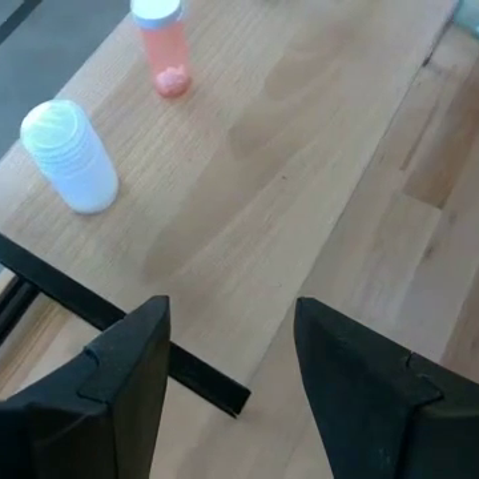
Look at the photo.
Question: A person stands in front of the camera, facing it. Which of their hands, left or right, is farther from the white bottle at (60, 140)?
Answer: left

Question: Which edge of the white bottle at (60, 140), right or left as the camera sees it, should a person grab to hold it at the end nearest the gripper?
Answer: right

